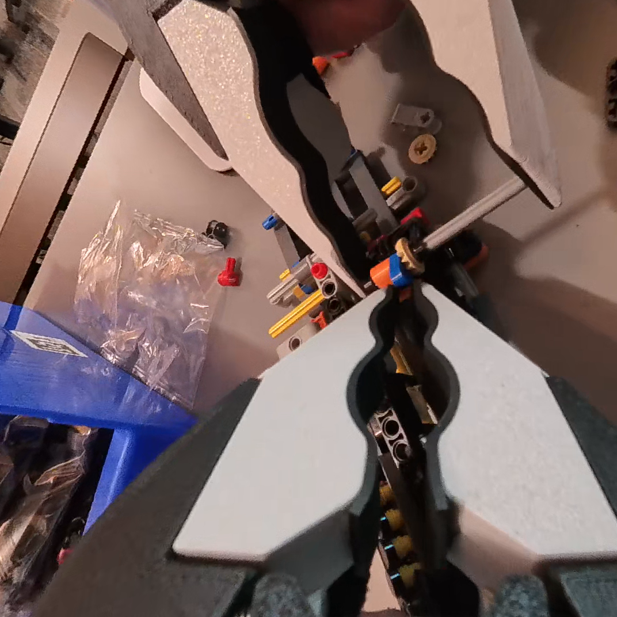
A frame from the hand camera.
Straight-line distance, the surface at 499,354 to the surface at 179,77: 12.5 cm.
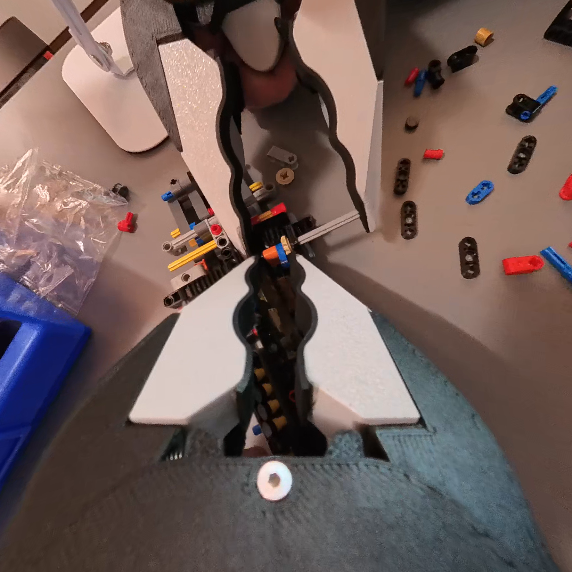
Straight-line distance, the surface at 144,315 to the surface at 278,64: 17.0 cm.
